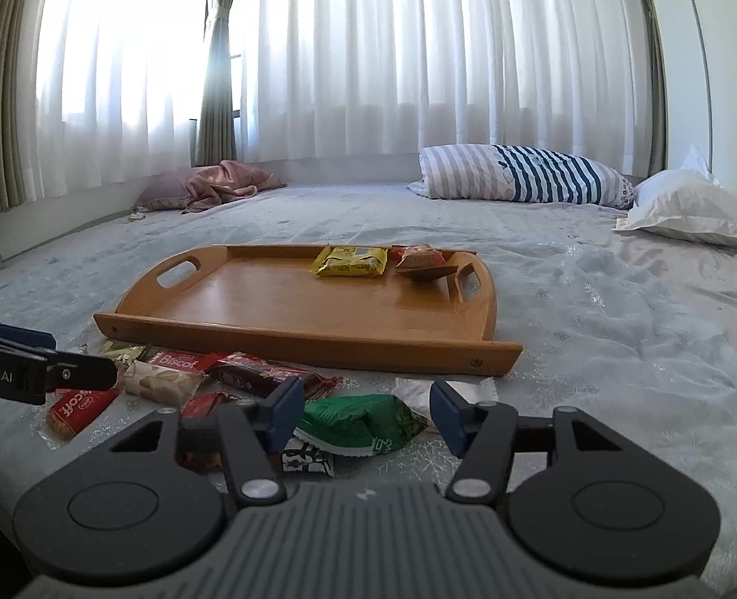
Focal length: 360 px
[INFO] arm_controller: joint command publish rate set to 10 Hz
How far is it from point 340,70 over to the green packet at 360,423? No need to be exact. Reply in plain English. Best guess: 72 inches.
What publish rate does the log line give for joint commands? 10 Hz
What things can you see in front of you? Wooden tray, snack packets, bed, pillows, blanket, curtains
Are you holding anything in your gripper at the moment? No, I don't appear to be holding anything, though a green packet lies just ahead between my fingers.
What depth would a depth sensor at the camera report for the green packet at 360,423? No need to be exact. Reply in plain English. Roughly 6 inches from the viewpoint.
What's the distance to point 335,103 from the camera position? No need to be exact. Reply in plain English. Maybe 63 inches.
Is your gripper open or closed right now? My gripper is open.
